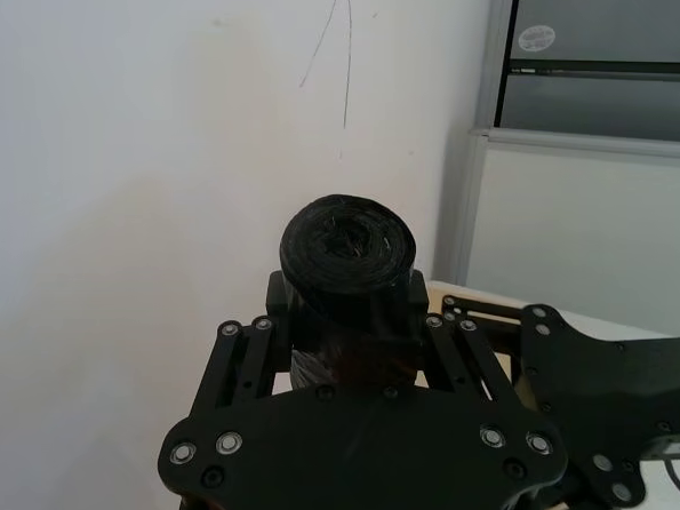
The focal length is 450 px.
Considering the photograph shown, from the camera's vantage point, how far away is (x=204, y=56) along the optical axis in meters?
0.247

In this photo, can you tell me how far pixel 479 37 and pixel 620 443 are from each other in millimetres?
1009

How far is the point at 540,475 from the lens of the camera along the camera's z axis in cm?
10.5

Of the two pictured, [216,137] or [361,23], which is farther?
[361,23]

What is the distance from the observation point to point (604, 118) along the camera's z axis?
4.262 feet

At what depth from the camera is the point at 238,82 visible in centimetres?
27.8

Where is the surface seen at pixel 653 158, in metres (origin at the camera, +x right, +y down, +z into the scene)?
(0.614, -0.189, 0.881)

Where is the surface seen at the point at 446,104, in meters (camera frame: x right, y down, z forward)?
(0.191, -0.271, 0.808)

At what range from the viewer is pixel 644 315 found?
0.979 metres

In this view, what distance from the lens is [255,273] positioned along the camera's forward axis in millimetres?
331

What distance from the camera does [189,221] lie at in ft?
0.841

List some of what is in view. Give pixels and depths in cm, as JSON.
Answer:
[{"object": "grey-framed panel", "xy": [585, 215], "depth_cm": 95.0}]

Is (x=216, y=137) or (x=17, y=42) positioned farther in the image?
(x=216, y=137)

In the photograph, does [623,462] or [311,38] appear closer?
[623,462]

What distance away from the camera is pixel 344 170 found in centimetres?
45.6

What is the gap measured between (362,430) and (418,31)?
1.951 ft

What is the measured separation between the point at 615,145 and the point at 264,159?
847mm

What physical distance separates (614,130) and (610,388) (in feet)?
4.572
